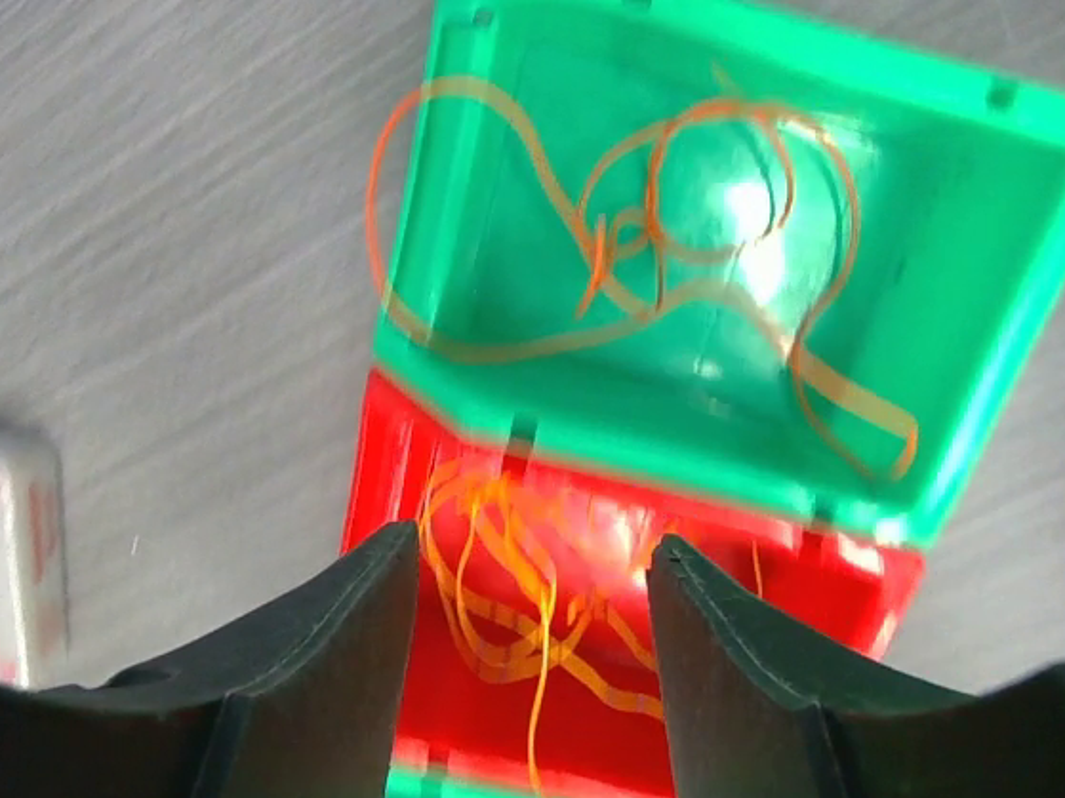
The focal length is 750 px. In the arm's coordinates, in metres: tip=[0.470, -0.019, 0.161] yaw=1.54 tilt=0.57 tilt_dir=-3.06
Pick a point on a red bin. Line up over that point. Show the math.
Red bin: pixel (389, 475)
Going straight down, the gripper lands at: (550, 449)
Offset right in the image ≈ -0.057 m
Offset up in the image ≈ -0.022 m
Image right, in the arm's axes = (cos(yaw), sin(yaw)) = (cos(1.54), sin(1.54)) = (0.031, 1.000)
Image up, in the arm's axes = (-sin(yaw), cos(yaw)) = (-1.000, 0.031)
Move = offset right * image right + offset up * image up = -0.057 * (0.031, 1.000) + (-0.022) * (-1.000, 0.031) = (0.020, -0.058) m
Target = tip + move = (0.470, -0.019) + (0.020, -0.058) = (0.490, -0.077) m
Length of the move = sqrt(0.020^2 + (-0.058)^2) = 0.061 m
Lined up before the move (within 0.02 m)? 0.061 >= 0.02, so no
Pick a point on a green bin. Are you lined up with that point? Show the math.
Green bin: pixel (997, 286)
Going straight down, the gripper lands at: (550, 449)
Offset right in the image ≈ 0.118 m
Offset up in the image ≈ 0.047 m
Image right, in the arm's axes = (cos(yaw), sin(yaw)) = (cos(1.54), sin(1.54)) = (0.031, 1.000)
Image up, in the arm's axes = (-sin(yaw), cos(yaw)) = (-1.000, 0.031)
Move = offset right * image right + offset up * image up = 0.118 * (0.031, 1.000) + 0.047 * (-1.000, 0.031) = (-0.043, 0.119) m
Target = tip + move = (0.470, -0.019) + (-0.043, 0.119) = (0.427, 0.100) m
Length of the move = sqrt((-0.043)^2 + 0.119^2) = 0.127 m
Lined up (within 0.02 m)? 0.127 >= 0.02, so no
